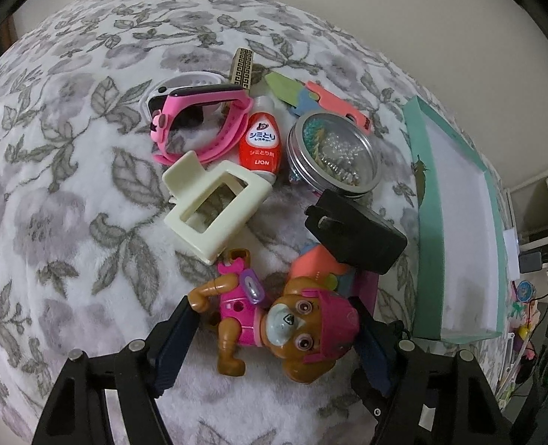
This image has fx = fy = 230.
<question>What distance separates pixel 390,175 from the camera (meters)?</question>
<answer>0.200</answer>
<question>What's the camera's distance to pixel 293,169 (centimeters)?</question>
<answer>14.6</answer>
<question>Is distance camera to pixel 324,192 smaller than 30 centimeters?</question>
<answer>Yes.</answer>
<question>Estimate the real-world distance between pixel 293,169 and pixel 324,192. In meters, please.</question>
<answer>0.033</answer>
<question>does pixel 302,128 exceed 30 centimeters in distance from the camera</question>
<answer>No.</answer>
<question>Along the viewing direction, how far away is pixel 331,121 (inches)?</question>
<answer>6.1</answer>
